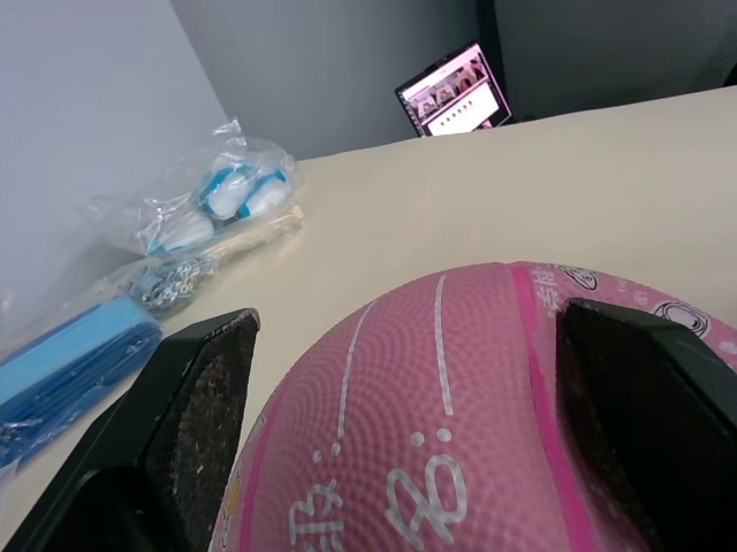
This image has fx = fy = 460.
Operator: Which is further off, the spot at pixel (400, 392) or the spot at pixel (202, 298)?
Robot: spot at pixel (202, 298)
Operator: Let me know the depth of the spot at pixel (715, 380). Answer in m.
Robot: 0.062
Operator: what depth is the spot at pixel (579, 442) at
Answer in m.
Robot: 0.077
Operator: how far is the spot at pixel (409, 518) from the spot at pixel (400, 392) in real life
Answer in m.
Robot: 0.020
Operator: In this picture, how far from the camera is the spot at pixel (372, 531)? Answer in m.
Robot: 0.066
Operator: How far off is the spot at pixel (494, 473) from whoever took this picture? Answer in m.
Robot: 0.068
